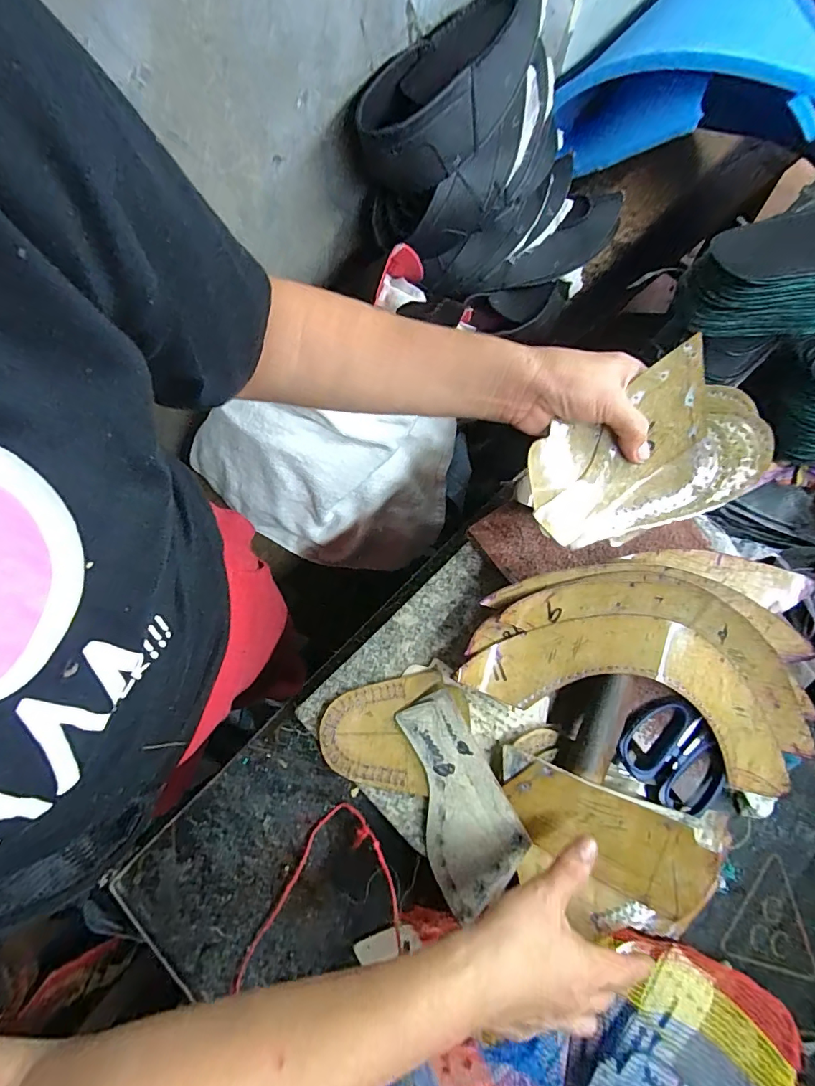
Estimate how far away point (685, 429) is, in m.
0.342
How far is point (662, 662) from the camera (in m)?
0.365
